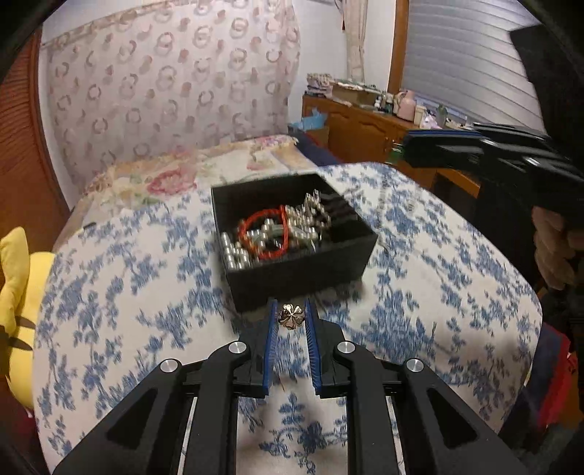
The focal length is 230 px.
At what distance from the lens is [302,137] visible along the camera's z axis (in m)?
1.368

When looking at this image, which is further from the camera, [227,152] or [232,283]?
[227,152]

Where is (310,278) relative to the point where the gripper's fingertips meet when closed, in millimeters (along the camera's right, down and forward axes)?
(16, -10, 56)

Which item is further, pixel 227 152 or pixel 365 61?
pixel 365 61

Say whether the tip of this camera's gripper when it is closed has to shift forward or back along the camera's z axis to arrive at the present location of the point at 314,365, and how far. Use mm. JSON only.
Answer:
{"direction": "back", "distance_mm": 53}

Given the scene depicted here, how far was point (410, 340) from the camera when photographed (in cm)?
17.1

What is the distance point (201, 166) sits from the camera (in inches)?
40.99

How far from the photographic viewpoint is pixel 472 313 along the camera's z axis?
187 mm

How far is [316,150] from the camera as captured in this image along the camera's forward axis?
4.005 feet

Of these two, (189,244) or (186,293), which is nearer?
(186,293)

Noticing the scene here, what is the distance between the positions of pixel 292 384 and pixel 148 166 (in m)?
1.336

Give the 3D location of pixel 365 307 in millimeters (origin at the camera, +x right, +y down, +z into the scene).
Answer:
(69, 55, 198)

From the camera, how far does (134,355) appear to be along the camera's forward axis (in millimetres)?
142

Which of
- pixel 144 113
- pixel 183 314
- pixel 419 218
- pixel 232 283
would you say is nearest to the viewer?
pixel 232 283

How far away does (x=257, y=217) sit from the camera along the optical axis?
24.5 centimetres

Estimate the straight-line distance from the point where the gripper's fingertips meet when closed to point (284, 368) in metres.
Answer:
0.061

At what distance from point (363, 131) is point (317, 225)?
1576 millimetres

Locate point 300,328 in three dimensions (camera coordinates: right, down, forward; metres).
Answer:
(0.008, 0.067, 0.180)

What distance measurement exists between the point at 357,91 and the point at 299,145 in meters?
0.754

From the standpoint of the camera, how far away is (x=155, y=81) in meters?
1.174

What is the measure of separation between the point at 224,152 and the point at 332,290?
1.214 meters

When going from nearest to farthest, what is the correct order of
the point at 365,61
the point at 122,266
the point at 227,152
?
the point at 122,266 → the point at 227,152 → the point at 365,61

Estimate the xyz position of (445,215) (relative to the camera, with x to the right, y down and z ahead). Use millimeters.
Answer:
(274, -60, 331)

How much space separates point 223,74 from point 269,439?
2.163 meters

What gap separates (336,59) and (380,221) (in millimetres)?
2374

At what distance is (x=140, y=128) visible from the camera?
4.477ft

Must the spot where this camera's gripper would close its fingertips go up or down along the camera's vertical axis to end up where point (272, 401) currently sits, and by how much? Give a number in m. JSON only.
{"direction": "down", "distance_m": 0.075}
